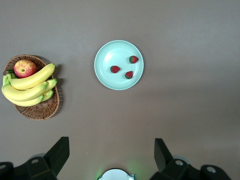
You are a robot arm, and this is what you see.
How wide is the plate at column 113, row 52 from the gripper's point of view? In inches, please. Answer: That'd be about 7.9 in.
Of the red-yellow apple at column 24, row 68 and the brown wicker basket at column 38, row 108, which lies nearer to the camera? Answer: The red-yellow apple.
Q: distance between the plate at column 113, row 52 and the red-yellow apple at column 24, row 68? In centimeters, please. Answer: Looks like 33.9 cm.
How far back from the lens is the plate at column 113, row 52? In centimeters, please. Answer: Depth: 59.3 cm.
